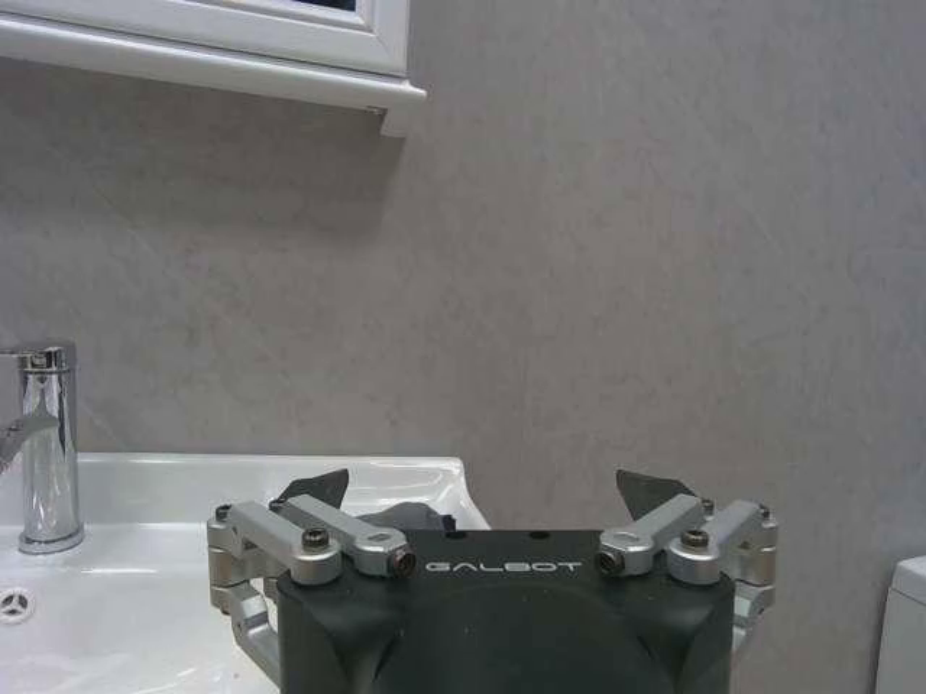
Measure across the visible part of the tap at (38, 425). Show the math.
True size ≈ 19.2 cm
Opposite edges: (35, 343), (44, 553)
Size in the image = sqrt((44 - 35)^2 + (553 - 343)^2) = 210 px
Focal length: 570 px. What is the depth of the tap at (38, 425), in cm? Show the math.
Depth = focal length * true size / size in the image = 570 * 19.2 / 210 = 52.1 cm
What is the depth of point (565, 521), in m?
0.732
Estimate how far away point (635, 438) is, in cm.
74.0
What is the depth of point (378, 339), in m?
0.649
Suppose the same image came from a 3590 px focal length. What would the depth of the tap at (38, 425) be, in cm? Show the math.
Depth = focal length * true size / size in the image = 3590 * 19.2 / 210 = 328.2 cm
